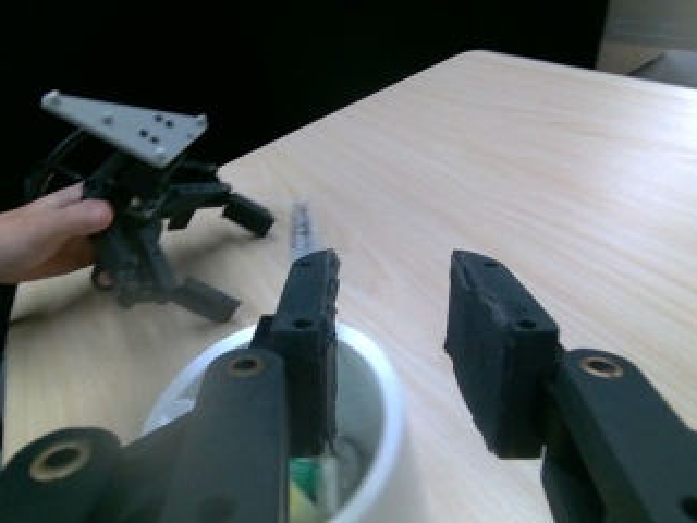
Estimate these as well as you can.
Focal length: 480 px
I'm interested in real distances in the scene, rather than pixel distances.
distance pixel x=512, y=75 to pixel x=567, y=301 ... 359 mm
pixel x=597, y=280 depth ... 281 mm
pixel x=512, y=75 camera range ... 538 mm
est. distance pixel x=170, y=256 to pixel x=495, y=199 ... 277 mm
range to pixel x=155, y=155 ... 282 mm
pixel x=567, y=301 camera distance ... 274 mm
